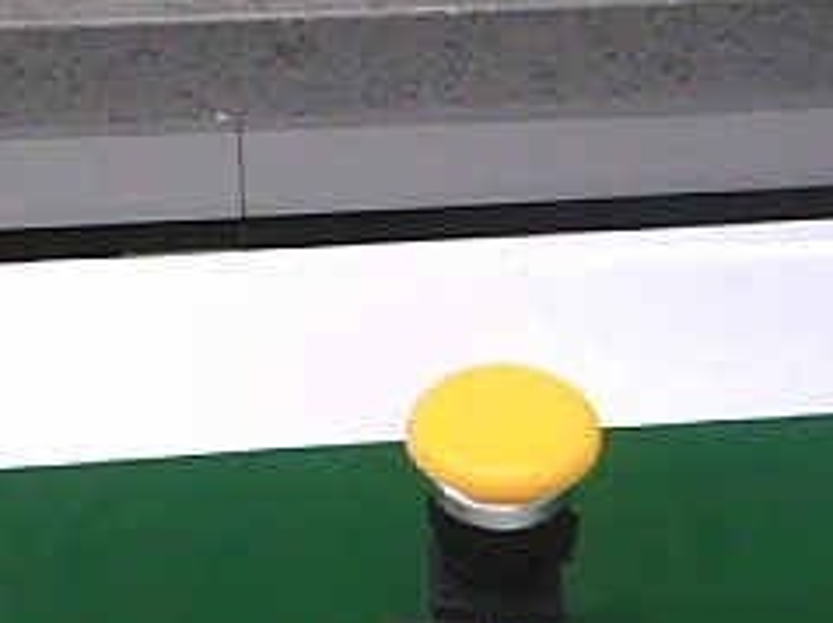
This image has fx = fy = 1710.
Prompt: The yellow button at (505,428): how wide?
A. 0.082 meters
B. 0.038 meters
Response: B.

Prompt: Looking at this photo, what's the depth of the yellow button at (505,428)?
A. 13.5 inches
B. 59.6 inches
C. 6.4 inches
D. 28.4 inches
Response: A.

